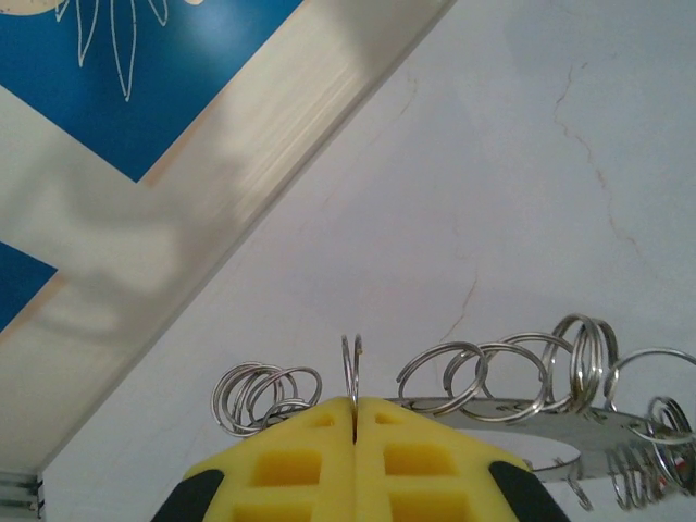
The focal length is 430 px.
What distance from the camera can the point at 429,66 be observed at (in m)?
0.511

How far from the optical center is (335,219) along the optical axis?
460 millimetres

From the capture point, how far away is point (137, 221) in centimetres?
47.9

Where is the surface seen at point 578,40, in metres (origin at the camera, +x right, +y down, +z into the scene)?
(0.222, -0.212, 0.409)

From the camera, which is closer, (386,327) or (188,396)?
(386,327)

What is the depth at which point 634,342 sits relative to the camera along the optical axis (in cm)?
25.9

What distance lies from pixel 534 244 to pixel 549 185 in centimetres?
5.6

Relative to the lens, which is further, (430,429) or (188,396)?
(188,396)

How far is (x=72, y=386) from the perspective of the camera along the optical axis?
20.39 inches

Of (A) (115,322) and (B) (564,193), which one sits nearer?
(B) (564,193)

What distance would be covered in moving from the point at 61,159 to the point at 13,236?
0.298 ft

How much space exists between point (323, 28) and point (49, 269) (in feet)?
1.341

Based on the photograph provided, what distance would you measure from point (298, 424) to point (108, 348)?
536mm

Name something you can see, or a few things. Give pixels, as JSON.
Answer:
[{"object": "keyring", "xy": [593, 431]}]

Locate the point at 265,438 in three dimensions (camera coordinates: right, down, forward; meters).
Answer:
(-0.014, 0.031, 0.073)

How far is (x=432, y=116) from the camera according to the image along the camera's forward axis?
0.463 meters

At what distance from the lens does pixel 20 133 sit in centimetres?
38.7

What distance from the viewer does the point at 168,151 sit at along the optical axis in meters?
0.466
